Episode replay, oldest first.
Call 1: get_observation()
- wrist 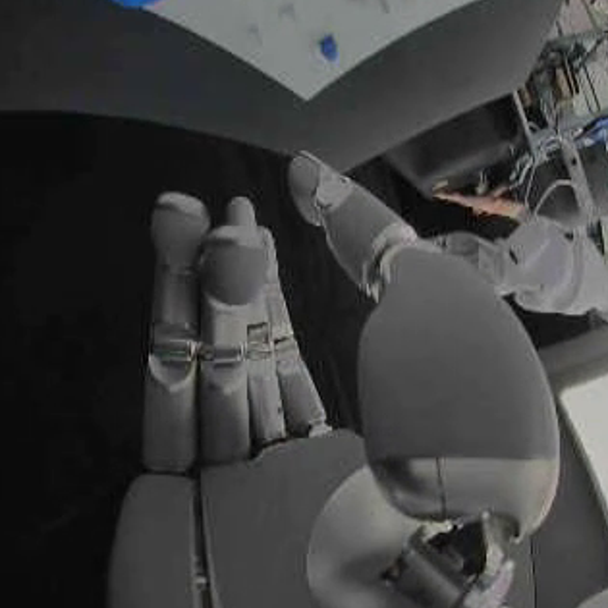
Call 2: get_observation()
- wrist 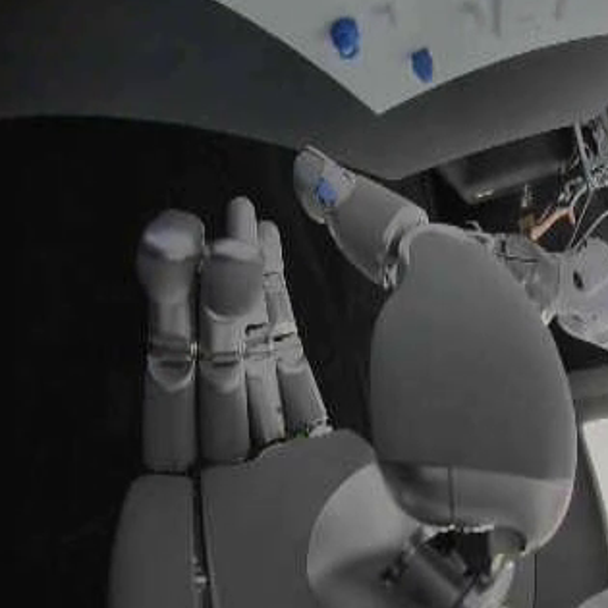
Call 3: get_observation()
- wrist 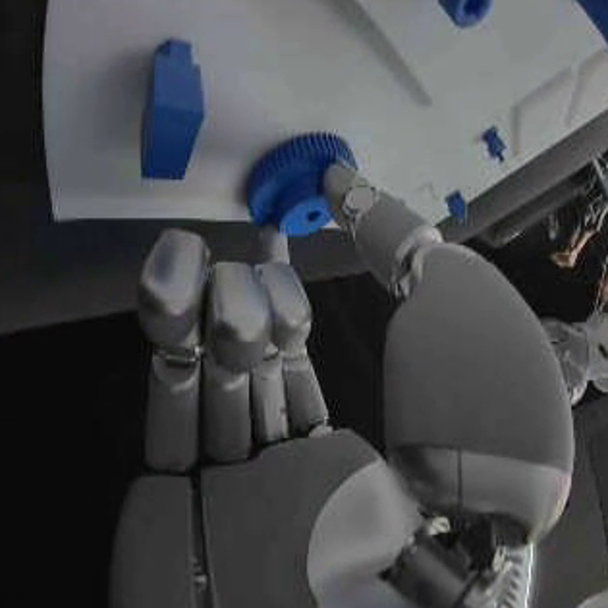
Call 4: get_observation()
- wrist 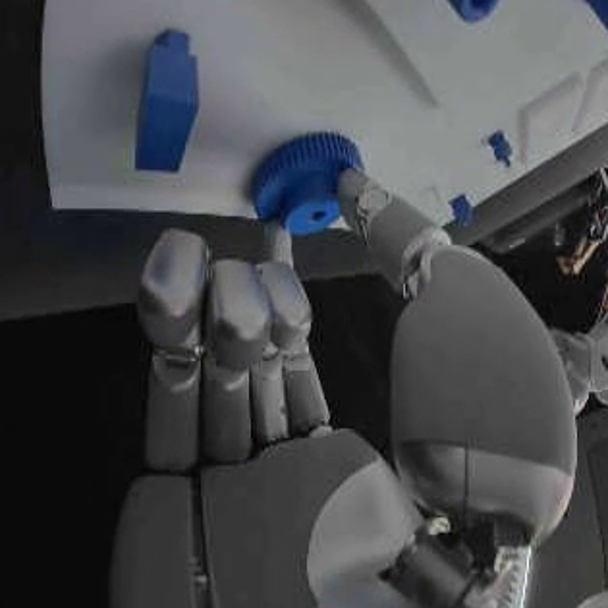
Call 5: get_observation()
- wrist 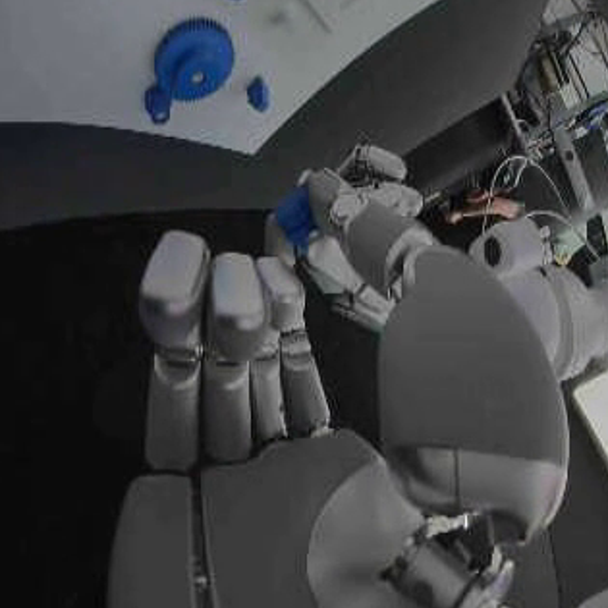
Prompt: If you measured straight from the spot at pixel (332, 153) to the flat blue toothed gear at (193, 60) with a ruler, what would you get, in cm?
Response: 34.9 centimeters.

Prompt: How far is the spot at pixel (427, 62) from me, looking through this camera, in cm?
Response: 27.1 centimeters.

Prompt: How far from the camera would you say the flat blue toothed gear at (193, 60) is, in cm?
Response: 14.0 centimeters.

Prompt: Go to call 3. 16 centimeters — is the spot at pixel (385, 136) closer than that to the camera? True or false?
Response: True.

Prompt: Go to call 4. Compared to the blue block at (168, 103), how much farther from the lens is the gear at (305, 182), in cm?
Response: 7.0 centimeters.

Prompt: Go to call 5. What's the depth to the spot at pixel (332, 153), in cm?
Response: 45.0 centimeters.

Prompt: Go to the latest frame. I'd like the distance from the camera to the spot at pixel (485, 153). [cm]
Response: 111.0 centimeters.

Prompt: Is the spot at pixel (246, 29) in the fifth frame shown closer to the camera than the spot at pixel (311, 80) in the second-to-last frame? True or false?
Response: False.

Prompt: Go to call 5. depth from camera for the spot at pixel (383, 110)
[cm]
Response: 36.7 centimeters.

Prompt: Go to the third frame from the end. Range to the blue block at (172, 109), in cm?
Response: 4.7 centimeters.

